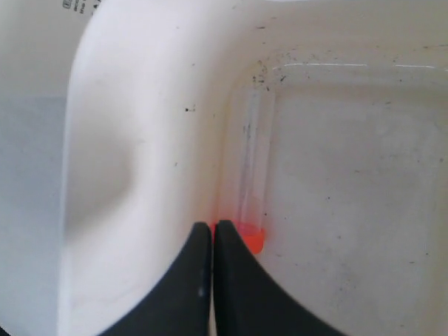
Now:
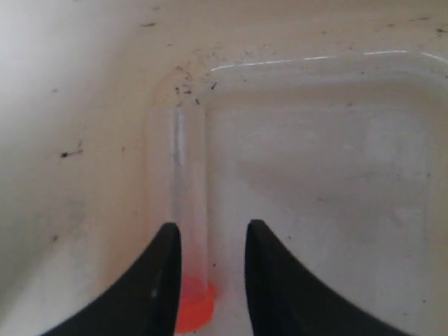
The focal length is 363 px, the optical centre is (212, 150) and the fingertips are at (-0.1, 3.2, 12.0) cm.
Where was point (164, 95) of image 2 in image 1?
[244, 81]
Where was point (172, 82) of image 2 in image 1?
[252, 72]
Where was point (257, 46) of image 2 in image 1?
[323, 52]
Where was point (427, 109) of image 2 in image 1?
[447, 111]
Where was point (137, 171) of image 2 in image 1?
[220, 134]
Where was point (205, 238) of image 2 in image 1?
[262, 192]
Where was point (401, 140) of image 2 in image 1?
[425, 132]
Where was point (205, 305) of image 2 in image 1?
[258, 240]
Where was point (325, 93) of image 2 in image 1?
[370, 92]
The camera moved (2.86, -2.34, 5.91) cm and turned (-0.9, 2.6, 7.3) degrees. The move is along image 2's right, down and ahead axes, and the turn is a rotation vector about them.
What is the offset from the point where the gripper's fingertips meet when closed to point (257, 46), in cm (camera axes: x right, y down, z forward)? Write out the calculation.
Match in image 1: (323, 52)
Lens distortion: small
With the camera's turn undone = (323, 52) rotated by (0.9, -2.6, -7.3) degrees = (292, 35)
Disparity in x = 292 - 257 = 35 px
Pixels from centre = 292 - 212 = 80 px
Depth = (focal length * move right - pixels from centre * move ahead) / disparity = (363 * 2.86 - 80 * 5.91) / 35 = (1038.18 - 472.8) / 35 = 565.38 / 35 = 16.2 cm
Right of the camera = (x - centre x) * depth / focal length = (257 - 212) * 16.2 / 363 = 2.0 cm
Down from the camera = (y - centre y) * depth / focal length = (46 - 150) * 16.2 / 363 = -4.6 cm
Offset = (right, down, depth) - fingertips = (2.0, -4.6, 16.2) - (-0.1, 3.2, 12.0) = (2.1, -7.8, 4.2) cm
Would closing now pinch that exact spot? no
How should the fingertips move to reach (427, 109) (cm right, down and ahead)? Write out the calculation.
Match in image 1: (447, 111)
Lens distortion: small
With the camera's turn undone = (447, 111) rotated by (0.9, -2.6, -7.3) degrees = (418, 79)
Disparity in y = 79 - 109 = -30 px
Pixels from centre = 79 - 150 = -71 px
Depth = (focal length * move down - pixels from centre * move ahead) / disparity = (363 * (-2.34) - (-71) * 5.91) / (-30) = (-849.42 - (-419.61)) / (-30) = -429.81 / (-30) = 14.3 cm
Right of the camera = (x - centre x) * depth / focal length = (427 - 212) * 14.3 / 363 = 8.5 cm
Down from the camera = (y - centre y) * depth / focal length = (109 - 150) * 14.3 / 363 = -1.6 cm
Offset = (right, down, depth) - fingertips = (8.5, -1.6, 14.3) - (-0.1, 3.2, 12.0) = (8.6, -4.8, 2.3) cm
Would closing now pinch that exact spot? no
